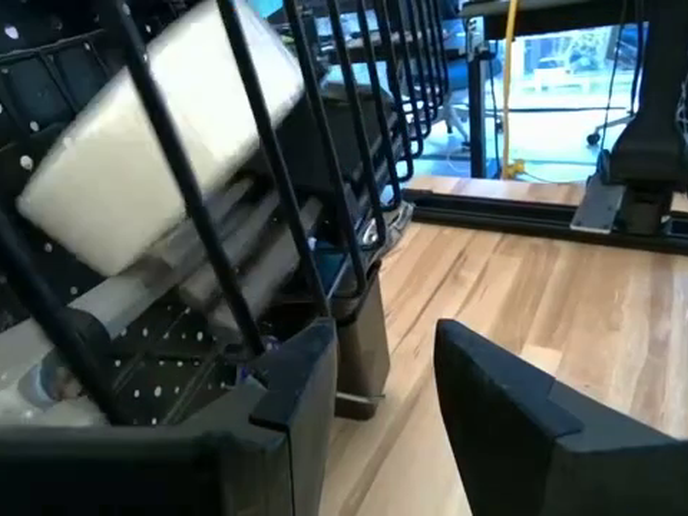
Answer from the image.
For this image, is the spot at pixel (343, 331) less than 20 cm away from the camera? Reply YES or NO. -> NO
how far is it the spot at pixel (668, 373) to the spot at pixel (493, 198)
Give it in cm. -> 39.2 cm or so.
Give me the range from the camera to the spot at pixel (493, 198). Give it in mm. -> Around 775 mm.
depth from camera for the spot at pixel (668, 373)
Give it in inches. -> Roughly 17.8 in.
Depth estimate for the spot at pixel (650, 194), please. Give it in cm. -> Depth: 60.3 cm.
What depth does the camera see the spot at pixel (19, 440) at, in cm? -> About 3.5 cm.
